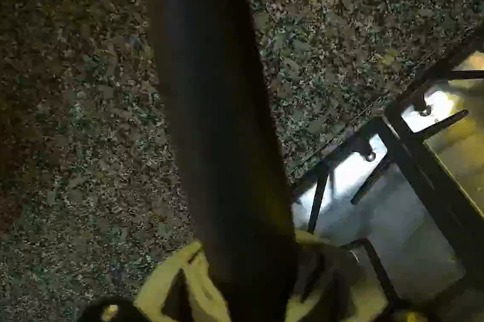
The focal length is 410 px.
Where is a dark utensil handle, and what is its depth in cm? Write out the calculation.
Location: (218, 116)
Opposite edges: (172, 141), (272, 120)
Apparent span = sqrt((272 - 172)^2 + (141 - 120)^2) = 102 px
Real span ≈ 2.2 cm
Depth = focal length * real span / apparent span = 410 * 2.2 / 102 = 8.8 cm
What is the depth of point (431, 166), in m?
0.382
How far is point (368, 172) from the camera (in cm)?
46.1
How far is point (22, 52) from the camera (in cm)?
46.1
